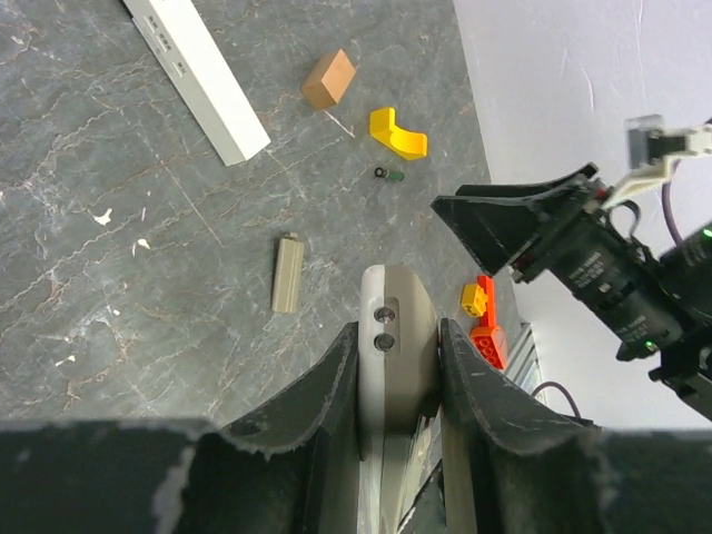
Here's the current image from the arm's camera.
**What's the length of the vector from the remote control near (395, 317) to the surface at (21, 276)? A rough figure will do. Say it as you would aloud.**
Twenty-one centimetres

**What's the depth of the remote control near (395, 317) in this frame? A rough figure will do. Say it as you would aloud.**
Twelve centimetres

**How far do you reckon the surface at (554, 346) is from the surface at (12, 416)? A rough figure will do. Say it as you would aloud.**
Seventy-nine centimetres

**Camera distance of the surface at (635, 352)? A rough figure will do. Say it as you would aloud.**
Thirty-five centimetres

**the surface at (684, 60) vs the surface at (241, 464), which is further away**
The surface at (684, 60)

